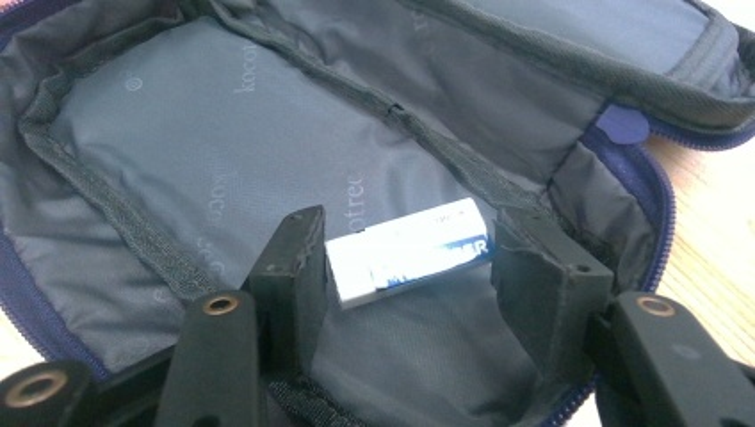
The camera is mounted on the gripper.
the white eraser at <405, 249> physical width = 1.7 centimeters.
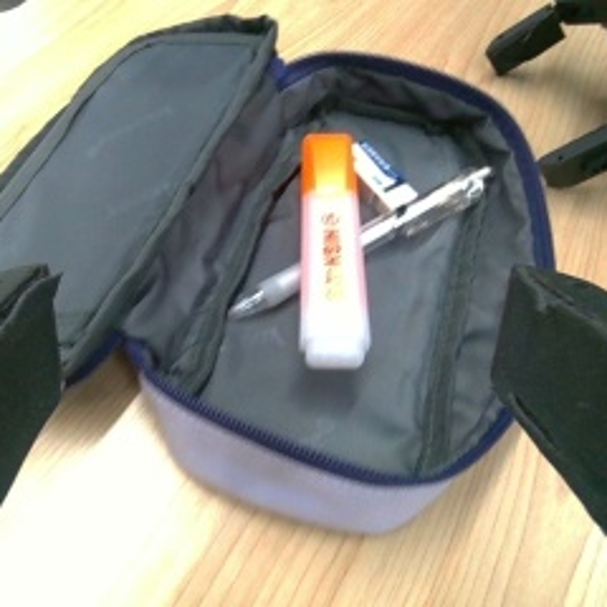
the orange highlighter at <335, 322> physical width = 2.3 centimeters.
